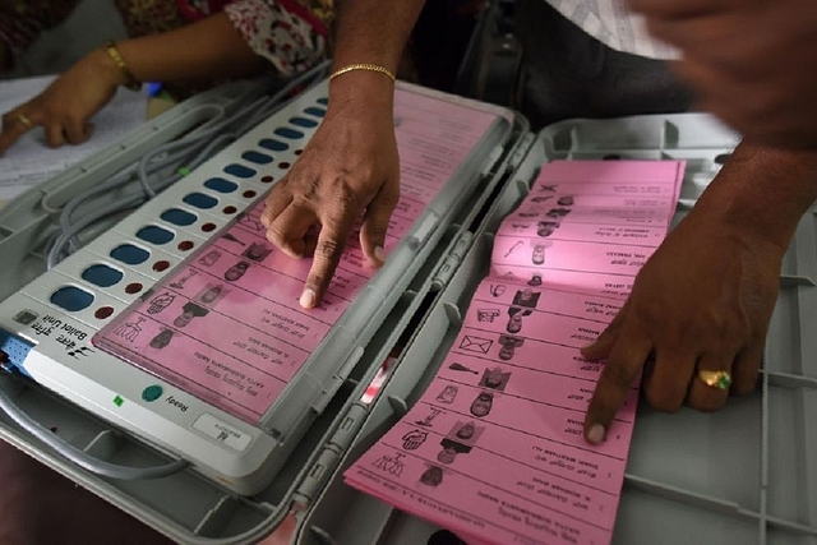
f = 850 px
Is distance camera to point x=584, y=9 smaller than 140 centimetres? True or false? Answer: true
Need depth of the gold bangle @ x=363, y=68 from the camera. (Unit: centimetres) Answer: 82.6 centimetres
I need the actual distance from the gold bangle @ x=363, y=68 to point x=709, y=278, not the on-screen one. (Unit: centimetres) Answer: 38.8 centimetres
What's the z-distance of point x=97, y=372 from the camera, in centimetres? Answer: 65.7 centimetres
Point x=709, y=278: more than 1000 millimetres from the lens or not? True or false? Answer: false
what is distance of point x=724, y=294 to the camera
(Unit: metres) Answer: 0.633 metres
